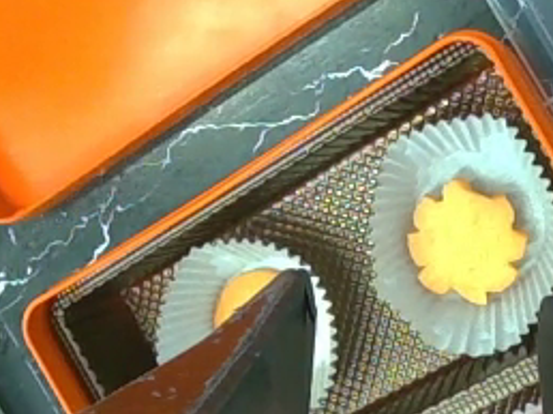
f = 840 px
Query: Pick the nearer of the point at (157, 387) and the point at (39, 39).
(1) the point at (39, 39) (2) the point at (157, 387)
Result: 2
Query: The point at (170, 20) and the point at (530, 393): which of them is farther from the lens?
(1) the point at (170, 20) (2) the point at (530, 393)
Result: 1
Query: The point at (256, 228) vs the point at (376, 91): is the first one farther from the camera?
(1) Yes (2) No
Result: 1
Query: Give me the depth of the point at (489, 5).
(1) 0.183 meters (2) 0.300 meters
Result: 2
